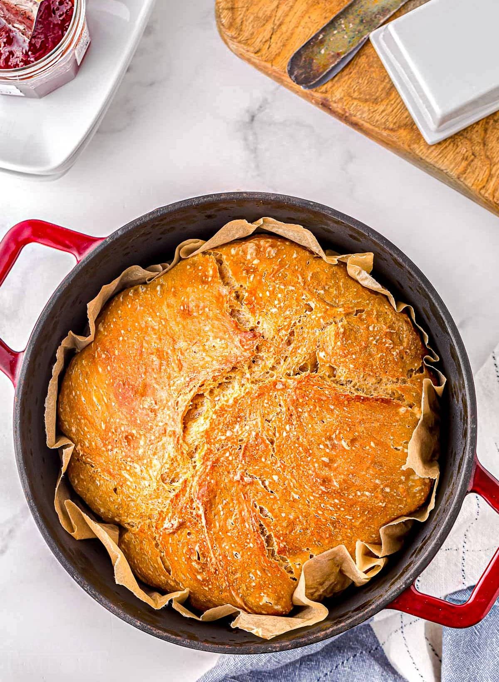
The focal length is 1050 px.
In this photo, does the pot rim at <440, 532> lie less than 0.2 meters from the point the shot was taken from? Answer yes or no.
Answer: No.
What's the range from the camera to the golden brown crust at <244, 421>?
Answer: 0.591 meters.
